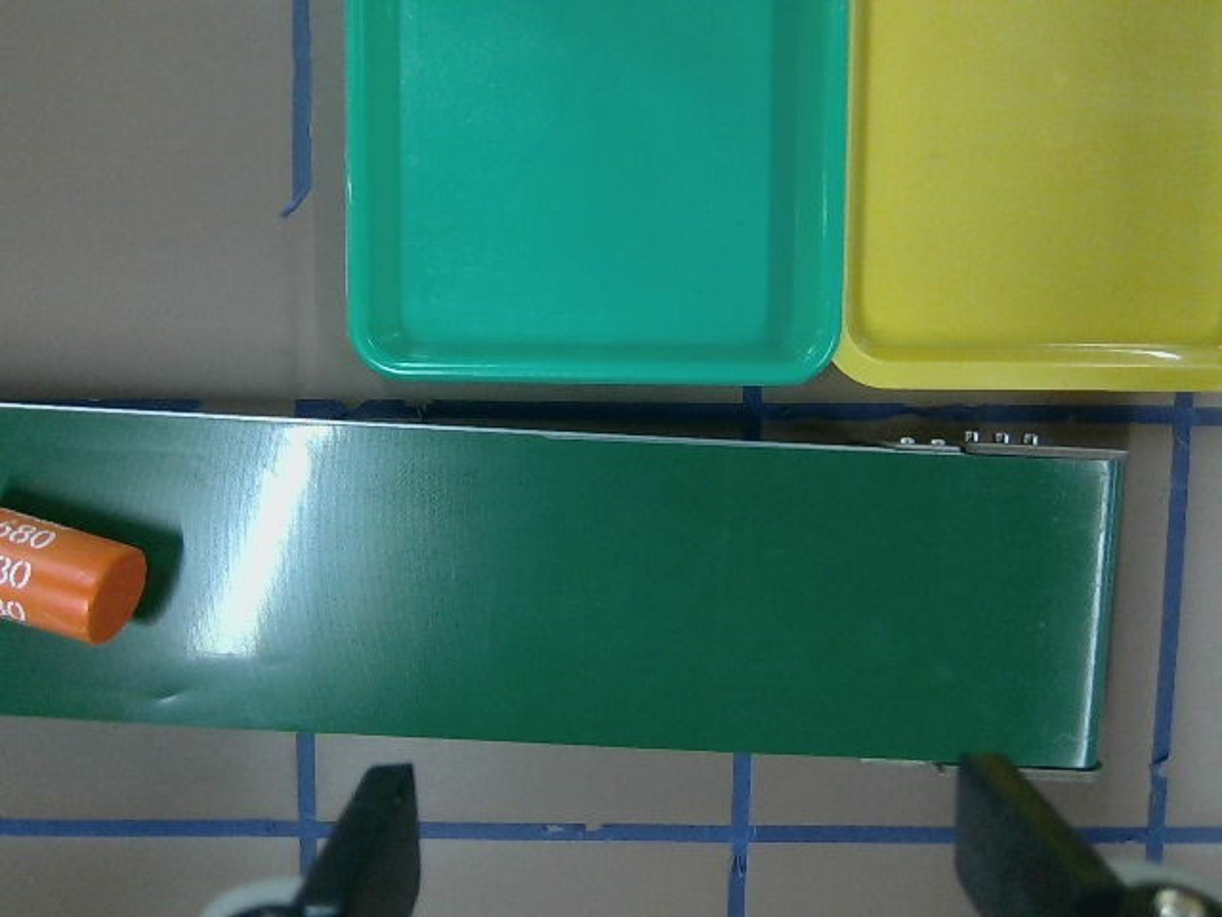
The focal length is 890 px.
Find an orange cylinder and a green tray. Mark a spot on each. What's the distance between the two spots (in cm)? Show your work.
Orange cylinder: pixel (69, 583), depth ≈ 39.3 cm
Green tray: pixel (596, 186), depth ≈ 46.9 cm
Difference in the image plane ≈ 30.6 cm
Depth difference = 46.9 − 39.3 = 7.6 cm
Straight-line distance = √(difference in the image plane² + depth difference²) = √(30.6² + 7.6²) = 31.5 cm
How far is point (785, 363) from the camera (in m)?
0.449
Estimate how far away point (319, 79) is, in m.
0.469
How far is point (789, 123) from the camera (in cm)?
46.3
